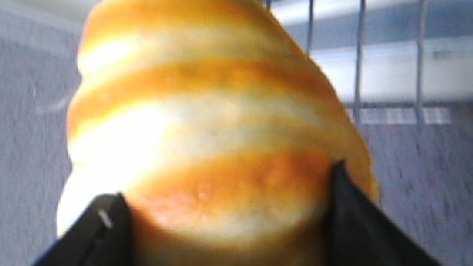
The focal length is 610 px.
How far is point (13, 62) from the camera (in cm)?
68.7
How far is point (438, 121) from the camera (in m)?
0.26
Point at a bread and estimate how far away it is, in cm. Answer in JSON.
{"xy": [203, 115], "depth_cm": 9.9}
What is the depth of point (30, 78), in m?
0.63
